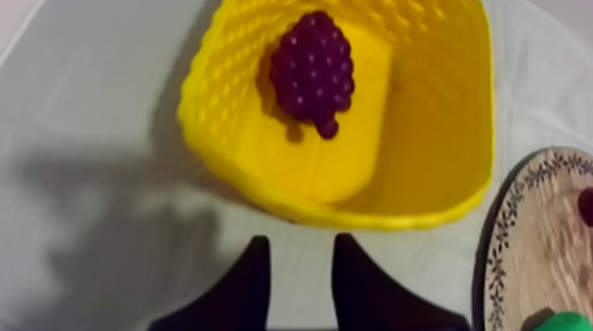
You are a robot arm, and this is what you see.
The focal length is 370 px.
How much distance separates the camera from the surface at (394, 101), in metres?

0.342 m

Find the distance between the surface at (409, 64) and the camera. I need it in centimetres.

34.3 cm

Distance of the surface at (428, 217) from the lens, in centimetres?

19.1 cm

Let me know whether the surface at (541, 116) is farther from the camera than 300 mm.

yes

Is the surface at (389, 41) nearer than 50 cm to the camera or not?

yes

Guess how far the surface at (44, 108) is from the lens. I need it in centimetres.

28.5 cm

